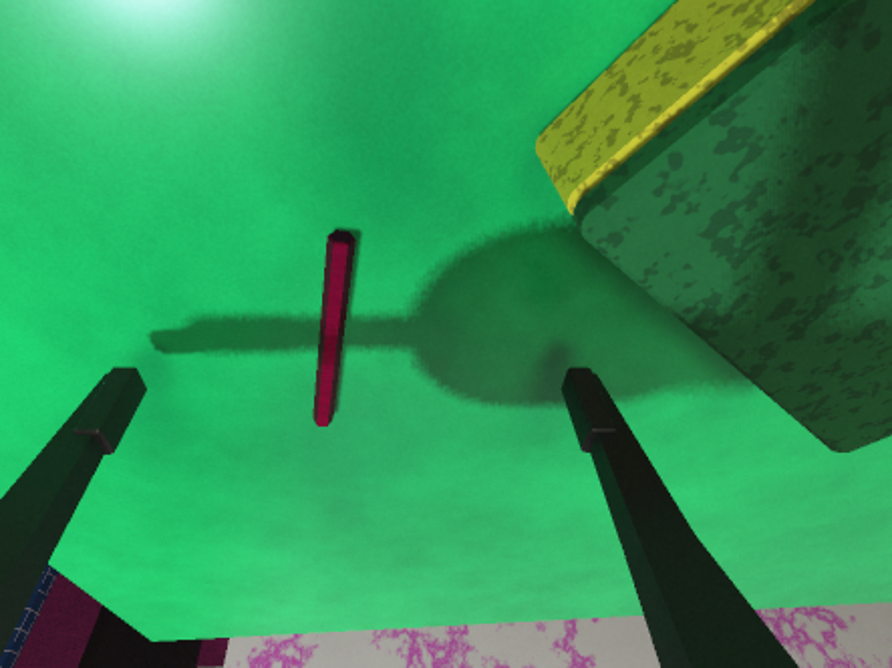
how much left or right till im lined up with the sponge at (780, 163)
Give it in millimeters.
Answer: Around 64 millimeters to the right.
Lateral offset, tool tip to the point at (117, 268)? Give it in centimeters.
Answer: That's 5.4 centimeters to the left.
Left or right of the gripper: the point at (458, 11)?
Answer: Right, I think.
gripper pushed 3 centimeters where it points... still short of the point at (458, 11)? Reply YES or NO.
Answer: NO
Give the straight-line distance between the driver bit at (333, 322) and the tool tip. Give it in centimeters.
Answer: Distance is 1.5 centimeters.
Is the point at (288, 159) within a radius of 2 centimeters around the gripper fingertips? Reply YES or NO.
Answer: NO
